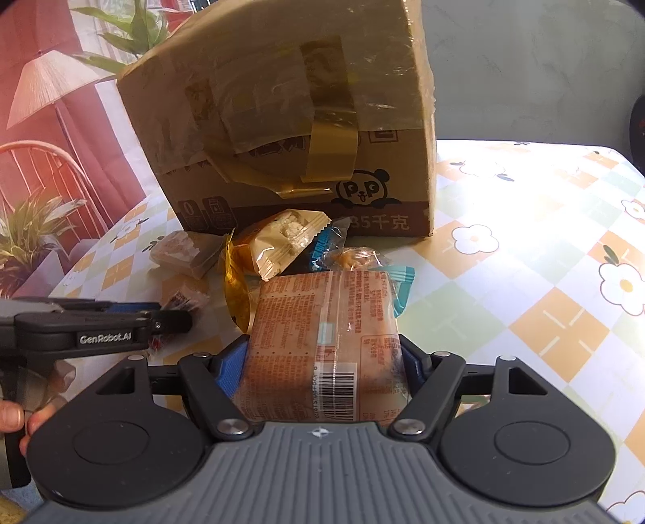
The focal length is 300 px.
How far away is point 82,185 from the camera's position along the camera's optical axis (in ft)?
1.518

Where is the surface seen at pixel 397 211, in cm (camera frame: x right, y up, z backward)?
(6.2, 4.6, -23.6)

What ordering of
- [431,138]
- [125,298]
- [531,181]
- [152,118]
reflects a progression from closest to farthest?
1. [431,138]
2. [152,118]
3. [531,181]
4. [125,298]

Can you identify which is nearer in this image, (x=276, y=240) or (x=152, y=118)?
(x=276, y=240)

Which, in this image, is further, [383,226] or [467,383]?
[383,226]

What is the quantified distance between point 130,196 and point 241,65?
54.9 centimetres

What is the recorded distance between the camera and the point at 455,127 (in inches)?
49.39

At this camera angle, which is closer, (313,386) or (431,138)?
(313,386)

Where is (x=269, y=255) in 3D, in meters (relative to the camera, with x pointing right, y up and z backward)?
(-0.030, 0.008, -0.181)

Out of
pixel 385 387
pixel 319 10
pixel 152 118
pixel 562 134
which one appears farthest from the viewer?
pixel 562 134

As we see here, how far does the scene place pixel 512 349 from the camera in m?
0.149

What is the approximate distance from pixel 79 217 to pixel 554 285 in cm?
73.1

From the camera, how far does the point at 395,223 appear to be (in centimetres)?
24.4

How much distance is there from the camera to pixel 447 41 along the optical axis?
96.8 centimetres

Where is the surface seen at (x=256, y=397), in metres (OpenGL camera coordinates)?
(-0.026, -0.052, -0.112)

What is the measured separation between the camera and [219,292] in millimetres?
262

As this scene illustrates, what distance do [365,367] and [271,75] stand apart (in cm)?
19.6

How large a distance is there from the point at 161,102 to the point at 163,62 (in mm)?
42

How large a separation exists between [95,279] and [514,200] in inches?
21.54

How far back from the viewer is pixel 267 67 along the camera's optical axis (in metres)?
0.178

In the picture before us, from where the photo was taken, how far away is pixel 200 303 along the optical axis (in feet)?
0.845

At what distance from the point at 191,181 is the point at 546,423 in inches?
12.89

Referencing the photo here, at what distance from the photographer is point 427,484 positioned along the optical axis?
0.131 feet
